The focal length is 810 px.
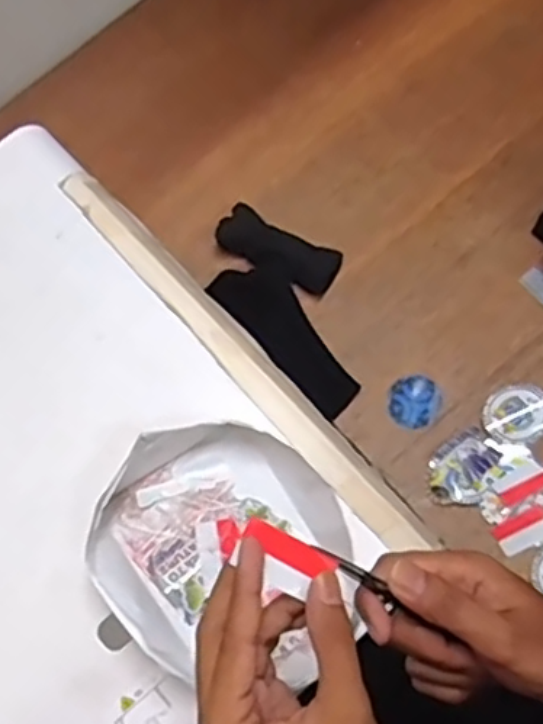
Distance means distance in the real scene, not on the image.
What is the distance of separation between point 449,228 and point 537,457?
255 millimetres

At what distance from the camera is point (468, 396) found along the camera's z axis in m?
0.788

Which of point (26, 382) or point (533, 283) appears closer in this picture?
point (26, 382)

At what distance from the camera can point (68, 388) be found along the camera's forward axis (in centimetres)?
64.3

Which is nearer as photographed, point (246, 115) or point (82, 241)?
point (82, 241)

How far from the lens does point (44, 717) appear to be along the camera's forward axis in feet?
1.787

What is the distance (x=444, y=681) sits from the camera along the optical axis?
411 mm

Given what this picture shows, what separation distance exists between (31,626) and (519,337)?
52.1 cm

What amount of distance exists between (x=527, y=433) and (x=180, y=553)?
1.212ft

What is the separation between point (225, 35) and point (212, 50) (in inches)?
0.88

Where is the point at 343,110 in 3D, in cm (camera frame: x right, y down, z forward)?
(7.9, -26.7, 91.2)

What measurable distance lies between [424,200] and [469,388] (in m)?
0.209

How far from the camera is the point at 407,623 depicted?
0.402m

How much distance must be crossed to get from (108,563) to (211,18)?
667 millimetres

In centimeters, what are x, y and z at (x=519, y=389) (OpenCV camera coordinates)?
(24.1, 2.7, 77.7)

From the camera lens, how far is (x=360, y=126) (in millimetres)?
899

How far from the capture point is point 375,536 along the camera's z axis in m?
0.576

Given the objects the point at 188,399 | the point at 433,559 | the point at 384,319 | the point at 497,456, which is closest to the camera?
the point at 433,559

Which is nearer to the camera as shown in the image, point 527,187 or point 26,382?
point 26,382

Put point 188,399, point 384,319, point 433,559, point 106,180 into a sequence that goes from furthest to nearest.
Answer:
1. point 106,180
2. point 384,319
3. point 188,399
4. point 433,559

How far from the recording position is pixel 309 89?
930 millimetres

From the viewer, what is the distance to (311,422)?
2.030 ft

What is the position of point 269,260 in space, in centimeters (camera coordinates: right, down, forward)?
(-0.1, -10.1, 84.3)
